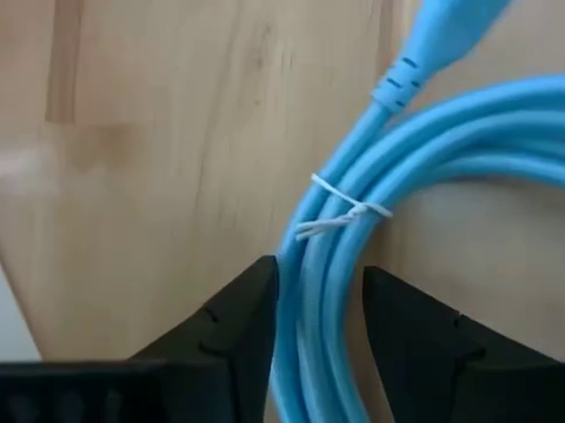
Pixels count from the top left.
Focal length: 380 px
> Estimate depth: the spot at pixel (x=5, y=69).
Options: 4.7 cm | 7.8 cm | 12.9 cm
12.9 cm
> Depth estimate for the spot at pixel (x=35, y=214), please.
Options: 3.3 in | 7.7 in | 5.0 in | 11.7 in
5.0 in
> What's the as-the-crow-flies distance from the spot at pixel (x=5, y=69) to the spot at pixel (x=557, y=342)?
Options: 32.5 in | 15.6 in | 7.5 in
7.5 in
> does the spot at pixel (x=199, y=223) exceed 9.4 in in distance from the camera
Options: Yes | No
No
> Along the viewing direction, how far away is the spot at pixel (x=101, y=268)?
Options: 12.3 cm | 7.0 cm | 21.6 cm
12.3 cm
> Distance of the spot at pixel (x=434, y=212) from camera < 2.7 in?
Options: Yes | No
No
